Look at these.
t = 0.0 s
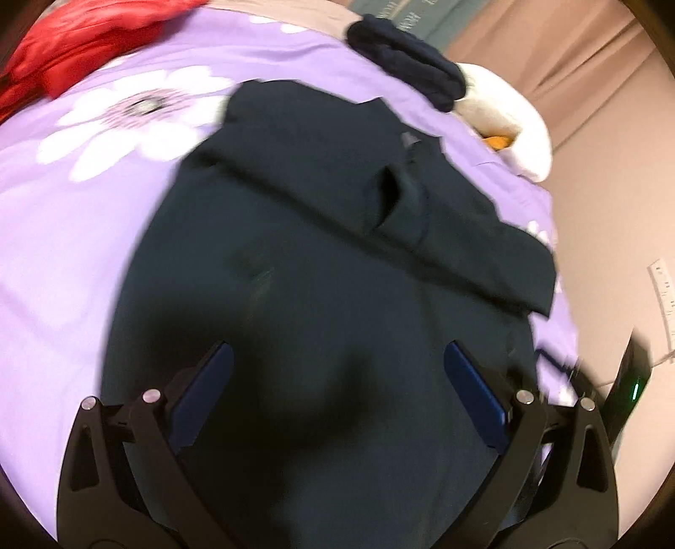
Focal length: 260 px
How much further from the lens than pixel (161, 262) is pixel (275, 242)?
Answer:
Roughly 5.3 centimeters.
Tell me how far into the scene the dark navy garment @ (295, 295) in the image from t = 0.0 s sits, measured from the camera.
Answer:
18.7 centimeters, roughly.
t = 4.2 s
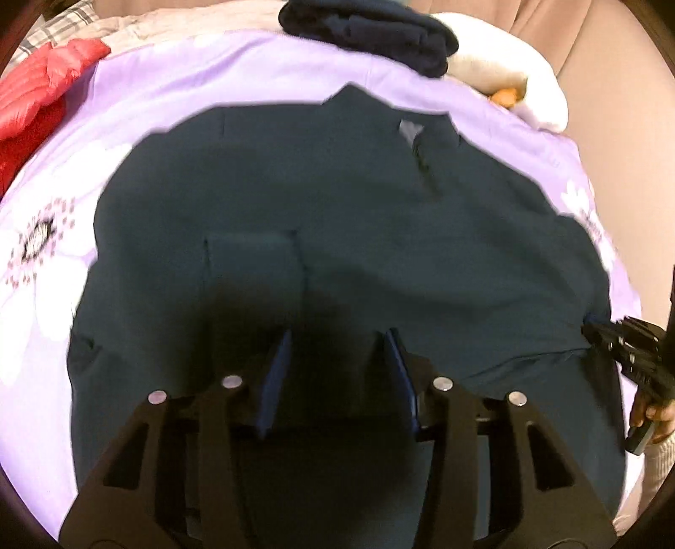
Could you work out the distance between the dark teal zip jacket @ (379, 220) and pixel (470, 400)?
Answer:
~14.2 centimeters
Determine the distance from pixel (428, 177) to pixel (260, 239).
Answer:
18.5 centimeters
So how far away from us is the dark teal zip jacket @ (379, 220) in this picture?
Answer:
Approximately 18.5 centimeters.
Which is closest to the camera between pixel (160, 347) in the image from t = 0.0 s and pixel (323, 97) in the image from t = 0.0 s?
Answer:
That would be pixel (160, 347) in the image from t = 0.0 s.
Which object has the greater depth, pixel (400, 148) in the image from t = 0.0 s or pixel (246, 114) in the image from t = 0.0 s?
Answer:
The farther one is pixel (400, 148) in the image from t = 0.0 s.
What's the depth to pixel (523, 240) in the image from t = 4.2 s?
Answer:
About 21.7 centimeters from the camera.
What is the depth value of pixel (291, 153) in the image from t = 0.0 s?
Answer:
Approximately 25.3 centimeters.
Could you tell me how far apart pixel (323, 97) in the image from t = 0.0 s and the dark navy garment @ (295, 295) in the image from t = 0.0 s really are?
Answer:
Just about 33.2 centimeters.
